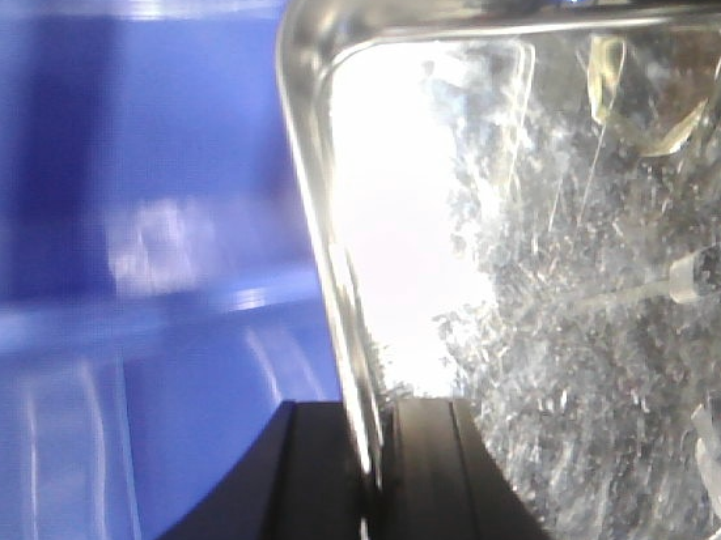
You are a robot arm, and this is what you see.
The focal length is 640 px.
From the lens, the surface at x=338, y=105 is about 16.5 centimeters away.
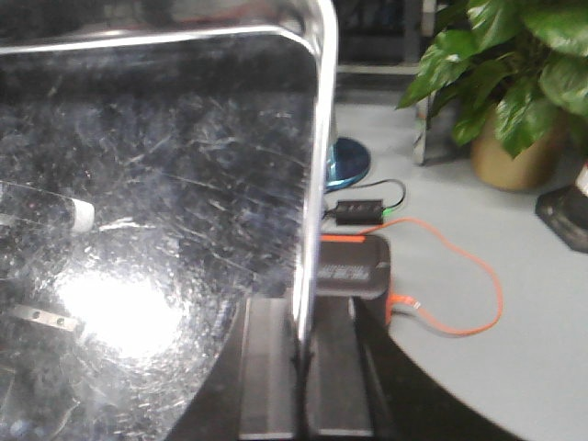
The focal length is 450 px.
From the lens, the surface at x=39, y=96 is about 22.5 centimeters away.
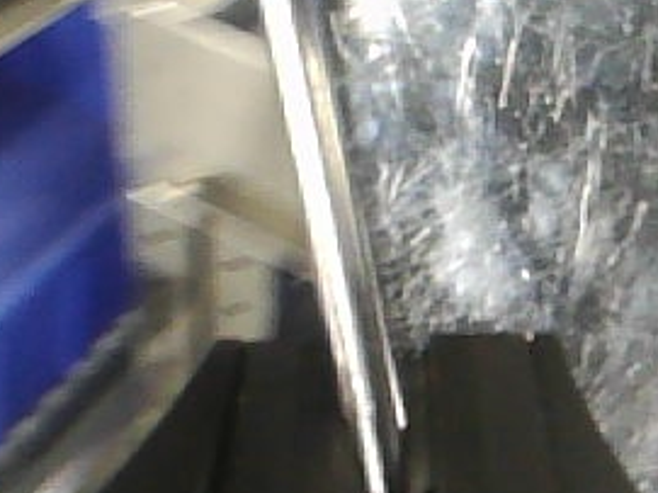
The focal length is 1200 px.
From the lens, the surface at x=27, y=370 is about 93.6 centimeters away.
